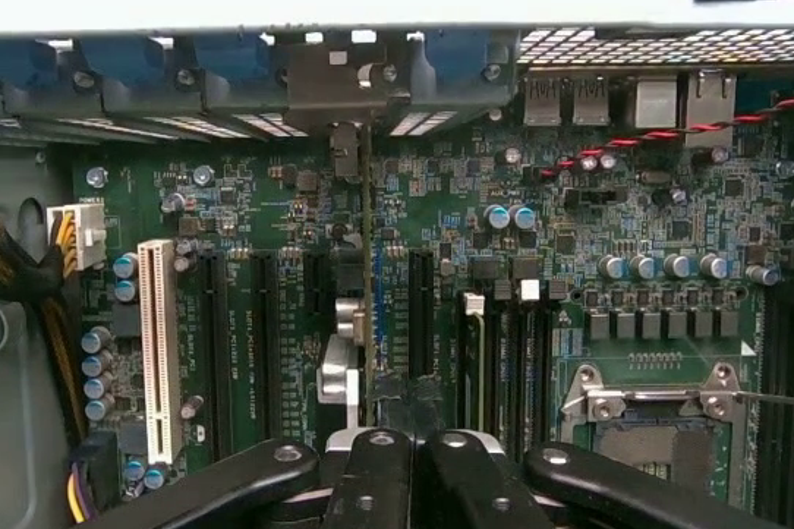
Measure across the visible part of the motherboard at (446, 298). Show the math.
True span: about 27.4 cm
Edge pixels: (82, 293), (764, 304)
Apparent span = sqrt((764 - 82)^2 + (304 - 293)^2) = 682 px
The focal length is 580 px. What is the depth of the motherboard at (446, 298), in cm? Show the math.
Depth = focal length * true span / apparent span = 580 * 27.4 / 682 = 23.3 cm
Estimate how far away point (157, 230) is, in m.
0.23
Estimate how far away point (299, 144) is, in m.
0.22
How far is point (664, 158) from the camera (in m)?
0.23
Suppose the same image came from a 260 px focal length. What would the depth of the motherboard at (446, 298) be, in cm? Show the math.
Depth = focal length * true span / apparent span = 260 * 27.4 / 682 = 10.4 cm
